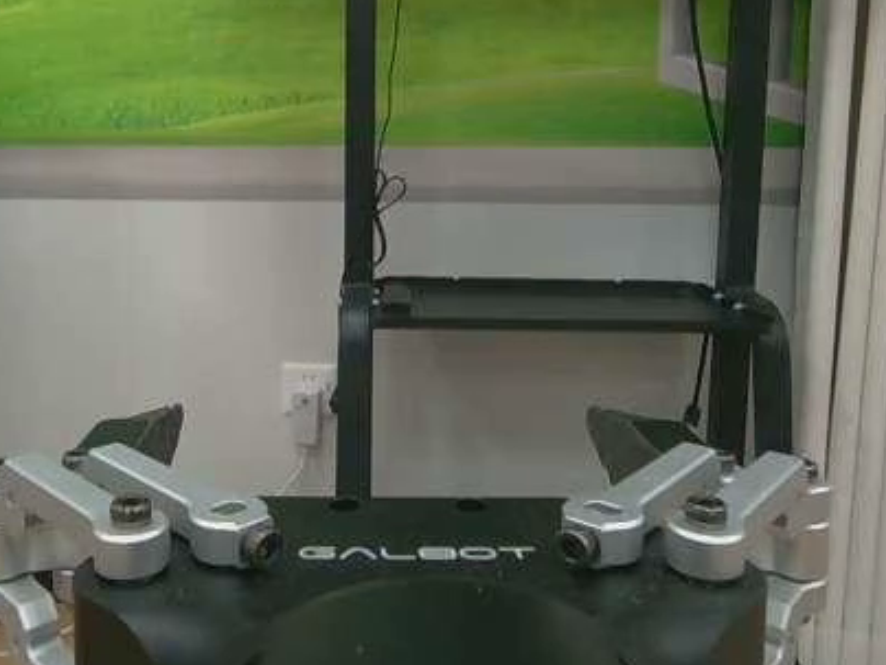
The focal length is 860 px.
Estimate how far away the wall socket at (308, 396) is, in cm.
133.8
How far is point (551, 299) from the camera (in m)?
1.125
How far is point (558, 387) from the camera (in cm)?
133.5
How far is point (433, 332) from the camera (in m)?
1.341
